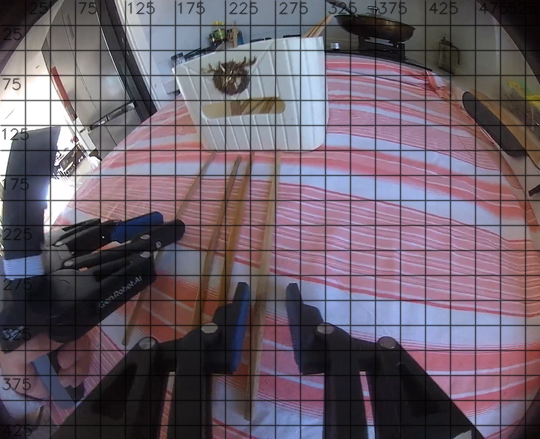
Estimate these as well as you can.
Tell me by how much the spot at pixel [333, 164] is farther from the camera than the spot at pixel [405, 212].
4.4 cm
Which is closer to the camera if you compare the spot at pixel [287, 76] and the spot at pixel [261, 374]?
the spot at pixel [261, 374]
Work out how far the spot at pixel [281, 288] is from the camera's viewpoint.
13.1 cm
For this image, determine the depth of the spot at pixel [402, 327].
9.9 cm
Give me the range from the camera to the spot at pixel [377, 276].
12.2 cm
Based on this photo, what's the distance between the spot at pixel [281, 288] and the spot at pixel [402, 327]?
8.5 cm
